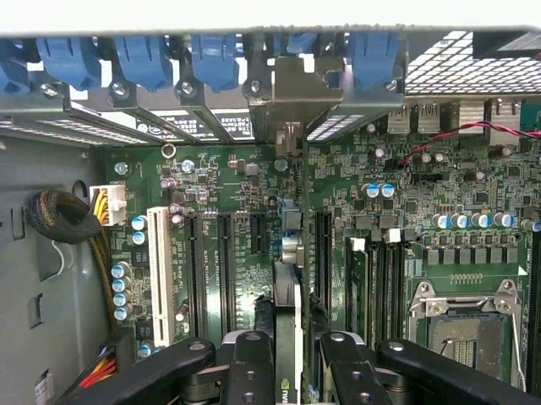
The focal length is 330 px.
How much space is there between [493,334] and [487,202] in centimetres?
8.9

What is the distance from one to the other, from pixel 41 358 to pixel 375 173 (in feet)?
0.68

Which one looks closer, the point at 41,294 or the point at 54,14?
the point at 54,14

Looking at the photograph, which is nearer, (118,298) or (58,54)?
(58,54)

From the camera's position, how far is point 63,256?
6.69 inches

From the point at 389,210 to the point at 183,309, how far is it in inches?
5.74

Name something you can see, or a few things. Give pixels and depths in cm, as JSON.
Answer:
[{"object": "motherboard", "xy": [211, 180], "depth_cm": 20.9}, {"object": "blue slot latches", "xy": [144, 59], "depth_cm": 8.5}, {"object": "gpu", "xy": [287, 308], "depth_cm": 13.5}, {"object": "processor socket", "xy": [460, 324], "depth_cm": 21.8}]

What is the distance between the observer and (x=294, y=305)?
0.14m

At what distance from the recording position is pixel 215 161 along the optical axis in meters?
0.21

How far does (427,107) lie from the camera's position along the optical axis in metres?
0.19

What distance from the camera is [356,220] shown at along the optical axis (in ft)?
0.69

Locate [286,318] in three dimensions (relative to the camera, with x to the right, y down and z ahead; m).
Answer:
(0.007, 0.045, 0.132)

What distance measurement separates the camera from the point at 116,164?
0.675 ft

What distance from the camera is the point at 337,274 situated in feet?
0.70

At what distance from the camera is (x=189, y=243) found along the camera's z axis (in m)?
0.21

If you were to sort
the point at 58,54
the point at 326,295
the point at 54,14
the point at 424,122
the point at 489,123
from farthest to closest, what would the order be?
the point at 326,295 > the point at 424,122 > the point at 489,123 > the point at 58,54 > the point at 54,14

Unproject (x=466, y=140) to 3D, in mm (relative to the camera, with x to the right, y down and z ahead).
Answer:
(121, -41, 204)

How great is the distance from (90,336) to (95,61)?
0.557ft
